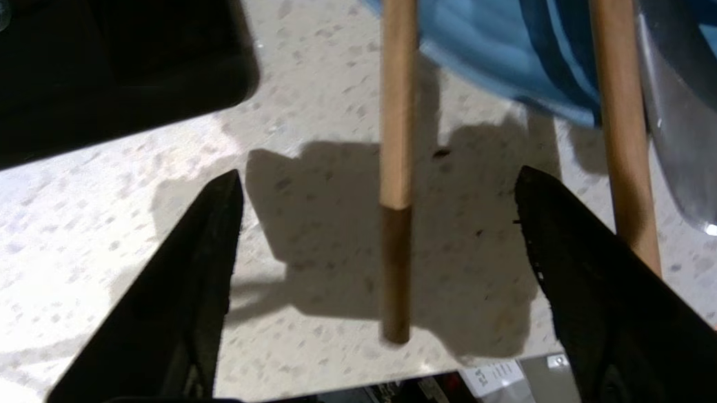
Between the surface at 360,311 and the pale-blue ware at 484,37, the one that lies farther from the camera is the surface at 360,311.
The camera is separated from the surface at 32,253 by 6 inches.
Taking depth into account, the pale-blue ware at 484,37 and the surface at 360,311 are 4 inches apart.
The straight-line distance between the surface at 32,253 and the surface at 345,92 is 5 inches.
